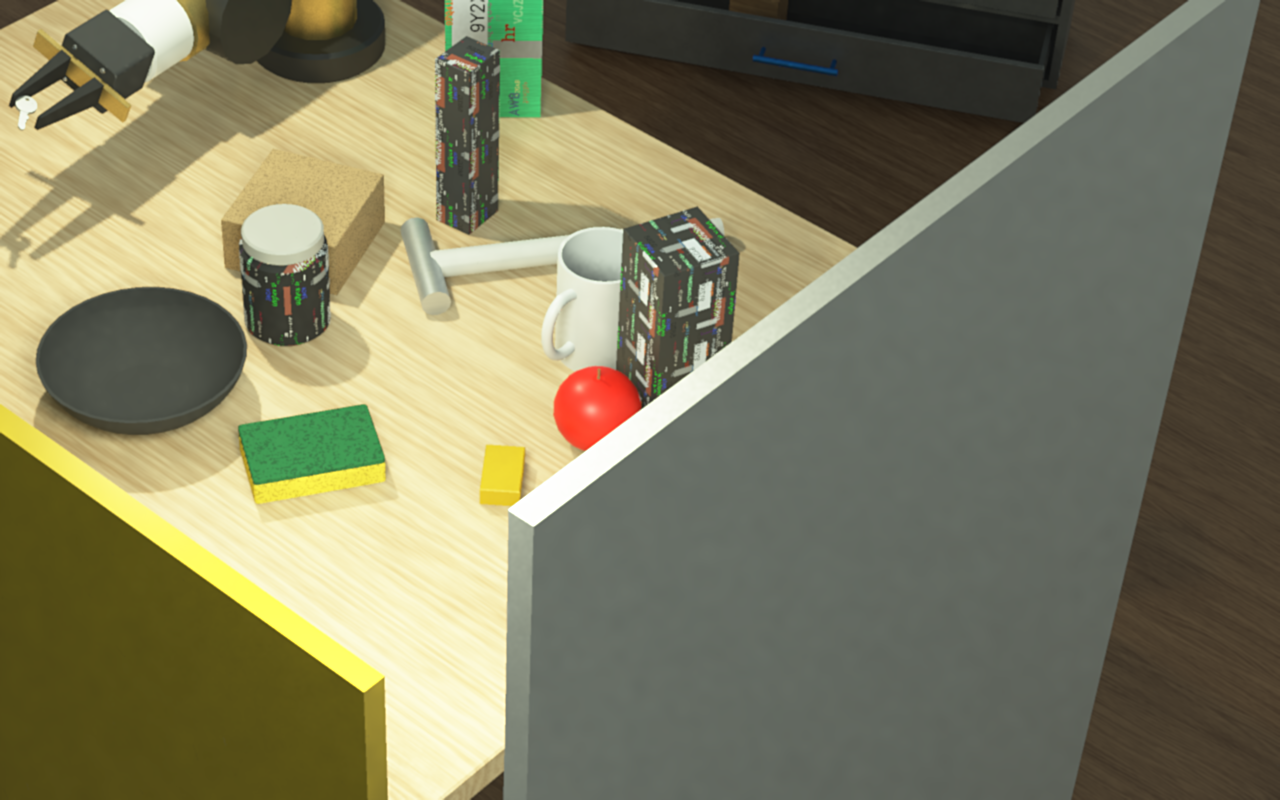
Say the depth of the mug seen at (586, 300). In feet, please. Reply in plain English. Answer: From where the picture was taken, the mug seen at (586, 300) is about 7.5 ft away.
State how much farther from the camera the point at (578, 117) is than the block seen at (502, 475). In feet, please. Reply in plain English. Answer: Depth-wise, the point at (578, 117) exceeds the block seen at (502, 475) by 1.4 ft.
Roughly how far is the box seen at (674, 299) from the mug seen at (586, 300) in the actual scene, in feet? Reply in plain English. Answer: The box seen at (674, 299) and the mug seen at (586, 300) sit about 0.4 ft from each other.
